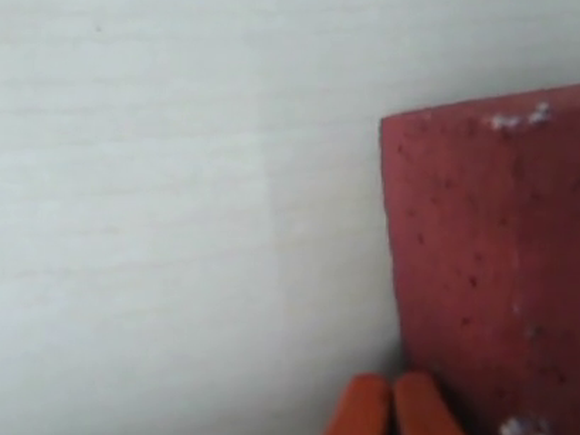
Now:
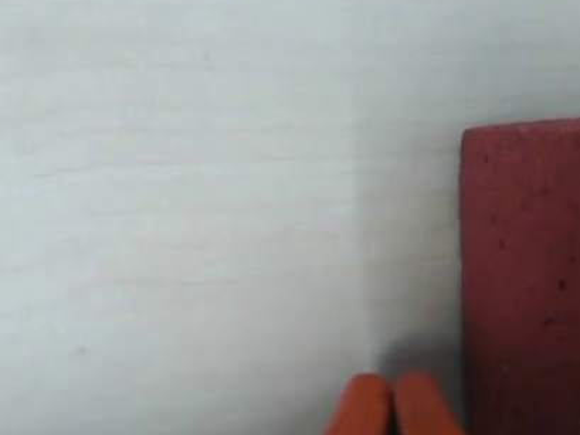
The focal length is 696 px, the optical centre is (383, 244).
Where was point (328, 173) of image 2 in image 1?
[232, 158]
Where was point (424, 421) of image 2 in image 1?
on the gripper
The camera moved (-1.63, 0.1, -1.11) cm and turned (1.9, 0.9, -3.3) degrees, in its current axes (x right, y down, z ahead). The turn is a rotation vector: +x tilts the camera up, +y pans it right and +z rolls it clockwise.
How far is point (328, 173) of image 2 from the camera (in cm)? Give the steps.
Match in image 1: (232, 158)
Lens distortion: small
Without the rotation = (232, 158) rotated by (-1.9, -0.9, 3.3) degrees = (226, 172)
Disparity in x = 226 − 328 = -102 px
Pixels from centre = 226 − 383 = -157 px
Depth = (focal length × move right − pixels from centre × move ahead) / disparity = (696 × (-1.63) − (-157) × (-1.11)) / (-102) = (-1134.48 − 174.27) / (-102) = -1308.75 / (-102) = 12.8 cm
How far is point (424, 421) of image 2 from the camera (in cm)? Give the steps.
Match in image 1: it moves with the camera, so can't triangulate
Depth ≈ 9.7 cm
